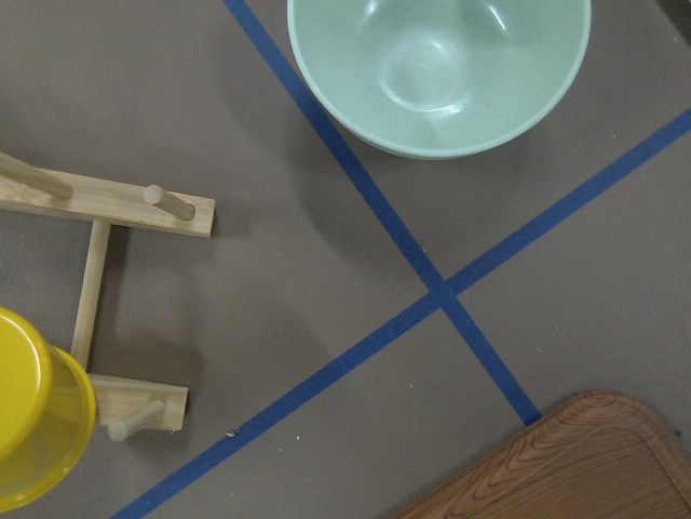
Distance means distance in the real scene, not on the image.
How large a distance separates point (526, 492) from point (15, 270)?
0.967 feet

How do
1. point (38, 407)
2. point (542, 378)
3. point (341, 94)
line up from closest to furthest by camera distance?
point (38, 407), point (341, 94), point (542, 378)

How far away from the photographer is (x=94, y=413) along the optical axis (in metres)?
0.235

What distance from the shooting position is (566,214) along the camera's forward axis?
271 mm

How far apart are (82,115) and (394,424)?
0.242m

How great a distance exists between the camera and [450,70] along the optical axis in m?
0.269

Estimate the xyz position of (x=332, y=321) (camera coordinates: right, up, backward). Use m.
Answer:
(-0.007, -0.032, -0.271)

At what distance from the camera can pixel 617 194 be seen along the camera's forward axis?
272 millimetres

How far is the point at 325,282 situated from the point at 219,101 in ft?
0.385

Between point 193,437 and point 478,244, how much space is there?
0.185m

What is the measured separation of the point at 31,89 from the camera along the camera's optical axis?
0.283 meters

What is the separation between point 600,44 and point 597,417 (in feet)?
0.657

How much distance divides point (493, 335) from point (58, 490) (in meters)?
0.249

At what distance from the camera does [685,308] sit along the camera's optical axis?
266mm

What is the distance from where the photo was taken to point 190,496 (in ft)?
0.875

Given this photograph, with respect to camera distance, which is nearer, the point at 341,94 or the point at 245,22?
the point at 341,94

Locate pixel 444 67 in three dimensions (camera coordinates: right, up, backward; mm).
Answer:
(53, 104, -269)

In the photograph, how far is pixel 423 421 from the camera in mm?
265

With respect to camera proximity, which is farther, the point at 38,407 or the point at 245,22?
the point at 245,22

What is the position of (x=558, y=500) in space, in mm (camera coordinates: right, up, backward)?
(105, -118, -247)

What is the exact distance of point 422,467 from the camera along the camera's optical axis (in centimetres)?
26.4

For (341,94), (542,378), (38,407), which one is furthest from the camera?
(542,378)
